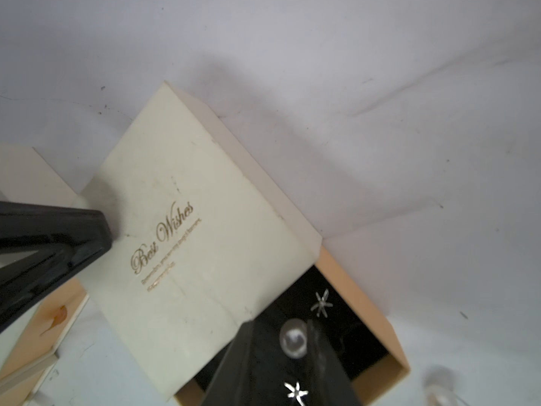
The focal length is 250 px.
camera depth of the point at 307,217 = 0.128 meters
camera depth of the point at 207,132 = 0.102 meters
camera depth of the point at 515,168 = 0.104 meters
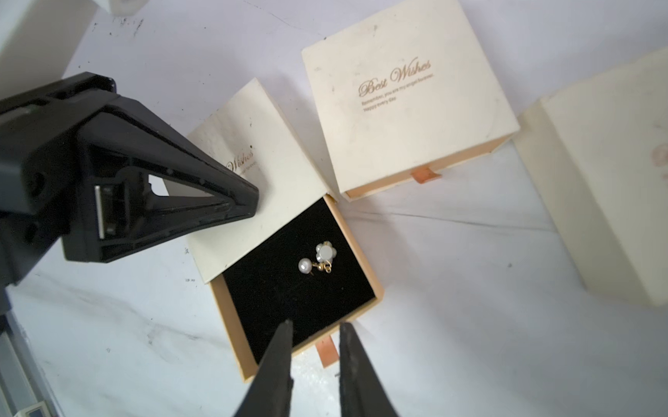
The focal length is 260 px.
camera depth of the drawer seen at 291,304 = 0.156 meters
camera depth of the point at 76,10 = 0.085 meters
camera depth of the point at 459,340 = 0.156 meters
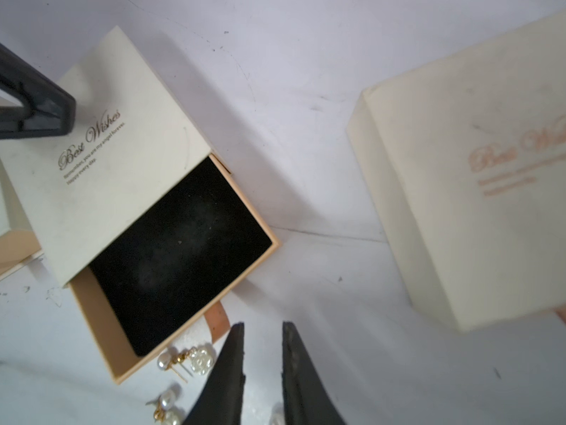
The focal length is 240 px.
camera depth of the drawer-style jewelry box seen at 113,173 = 0.106 meters
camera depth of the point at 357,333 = 0.122 meters
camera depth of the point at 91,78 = 0.115 meters
